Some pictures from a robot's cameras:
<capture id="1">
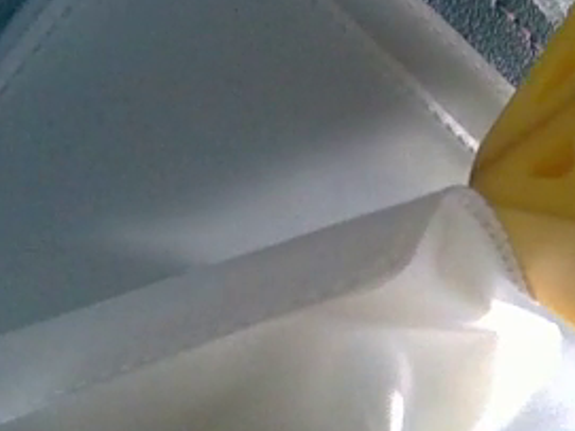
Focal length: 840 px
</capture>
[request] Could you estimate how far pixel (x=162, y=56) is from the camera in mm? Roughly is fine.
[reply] 86
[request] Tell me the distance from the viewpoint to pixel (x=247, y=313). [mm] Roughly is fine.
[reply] 90
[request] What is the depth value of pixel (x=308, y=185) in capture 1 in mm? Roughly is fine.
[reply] 95
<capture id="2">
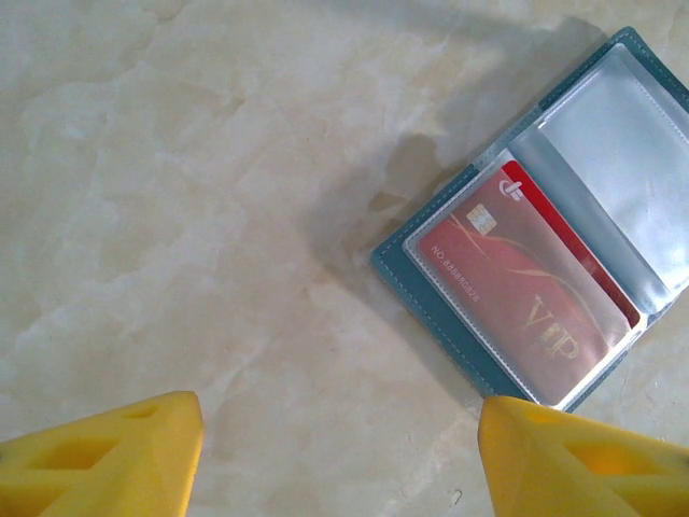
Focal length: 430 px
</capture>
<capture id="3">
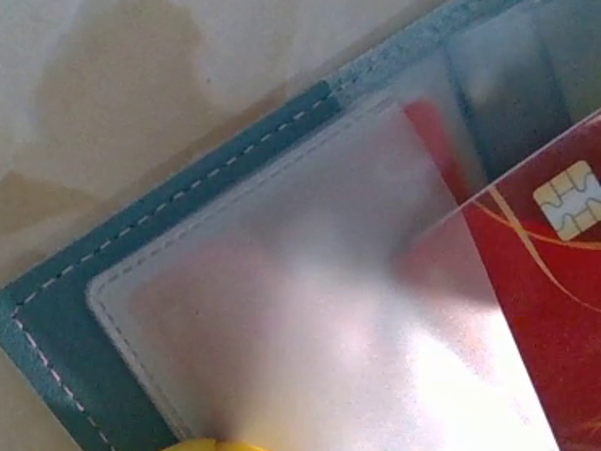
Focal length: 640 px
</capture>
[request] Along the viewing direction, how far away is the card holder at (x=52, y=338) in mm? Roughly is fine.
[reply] 84
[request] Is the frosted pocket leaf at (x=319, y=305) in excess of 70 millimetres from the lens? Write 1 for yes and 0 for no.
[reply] 1
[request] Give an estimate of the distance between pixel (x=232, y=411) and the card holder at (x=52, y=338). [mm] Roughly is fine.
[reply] 28
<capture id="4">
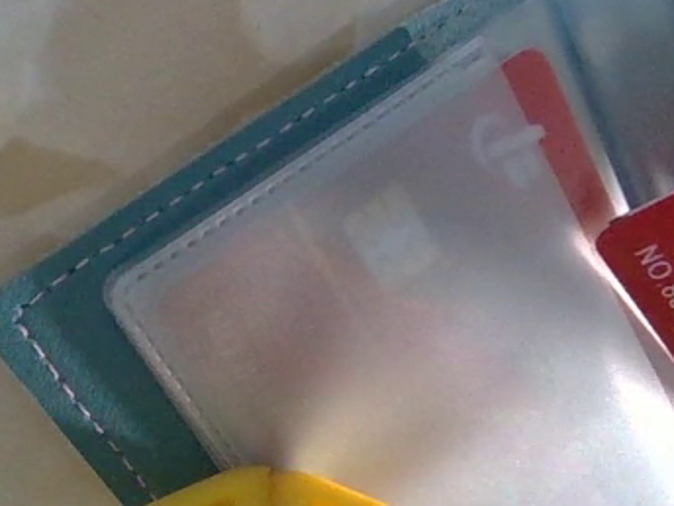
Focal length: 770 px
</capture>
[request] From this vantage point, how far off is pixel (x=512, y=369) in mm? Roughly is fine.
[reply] 105
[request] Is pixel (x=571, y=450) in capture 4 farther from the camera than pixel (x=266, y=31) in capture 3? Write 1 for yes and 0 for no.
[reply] 1
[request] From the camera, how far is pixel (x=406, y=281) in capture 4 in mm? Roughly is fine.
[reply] 97
